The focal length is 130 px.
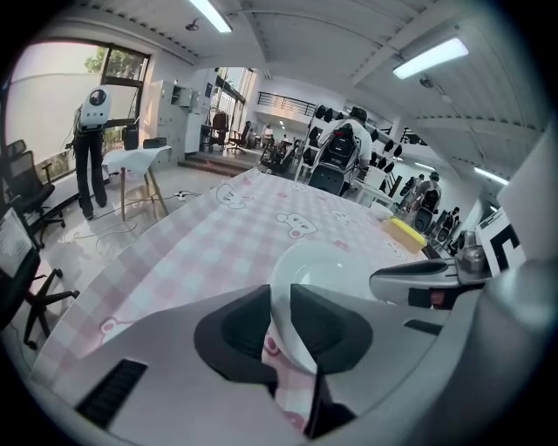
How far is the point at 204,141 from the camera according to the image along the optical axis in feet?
10.766

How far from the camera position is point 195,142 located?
2918 millimetres

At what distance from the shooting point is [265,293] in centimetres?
10.1

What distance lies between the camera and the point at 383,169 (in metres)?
2.351

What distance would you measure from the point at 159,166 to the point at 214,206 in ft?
10.667

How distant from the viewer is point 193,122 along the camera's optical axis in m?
2.533

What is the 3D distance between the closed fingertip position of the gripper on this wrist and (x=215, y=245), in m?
0.116

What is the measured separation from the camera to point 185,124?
2.306 metres

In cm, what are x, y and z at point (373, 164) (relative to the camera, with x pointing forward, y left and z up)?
(235.1, -206.4, 124.0)

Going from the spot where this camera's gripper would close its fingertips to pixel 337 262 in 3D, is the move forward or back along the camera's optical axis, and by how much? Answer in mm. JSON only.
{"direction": "forward", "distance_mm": 48}

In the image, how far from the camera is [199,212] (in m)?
0.204

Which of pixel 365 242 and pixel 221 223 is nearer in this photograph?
pixel 221 223

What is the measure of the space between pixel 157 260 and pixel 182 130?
147.29 inches

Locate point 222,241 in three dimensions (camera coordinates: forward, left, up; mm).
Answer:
(183, 80, -30)

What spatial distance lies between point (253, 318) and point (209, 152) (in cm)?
444.1

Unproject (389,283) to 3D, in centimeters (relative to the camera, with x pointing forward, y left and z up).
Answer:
(11.2, -12.3, -6.9)

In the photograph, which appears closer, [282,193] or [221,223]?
[221,223]

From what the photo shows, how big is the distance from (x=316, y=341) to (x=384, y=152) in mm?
3496

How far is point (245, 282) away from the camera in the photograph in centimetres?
14.1

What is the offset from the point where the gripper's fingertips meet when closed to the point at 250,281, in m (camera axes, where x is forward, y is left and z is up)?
(0.034, 0.039, -0.017)

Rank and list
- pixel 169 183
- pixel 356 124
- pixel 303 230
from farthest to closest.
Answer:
pixel 169 183 > pixel 356 124 > pixel 303 230

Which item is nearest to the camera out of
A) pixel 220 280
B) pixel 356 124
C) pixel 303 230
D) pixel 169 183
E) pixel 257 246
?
pixel 220 280

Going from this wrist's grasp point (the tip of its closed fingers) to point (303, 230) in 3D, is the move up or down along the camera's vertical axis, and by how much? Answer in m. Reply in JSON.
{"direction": "up", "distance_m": 0.035}

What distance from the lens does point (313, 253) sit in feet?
0.504

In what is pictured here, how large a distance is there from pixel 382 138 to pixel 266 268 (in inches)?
134.51

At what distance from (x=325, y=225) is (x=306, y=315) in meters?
0.248

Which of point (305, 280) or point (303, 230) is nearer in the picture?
point (305, 280)
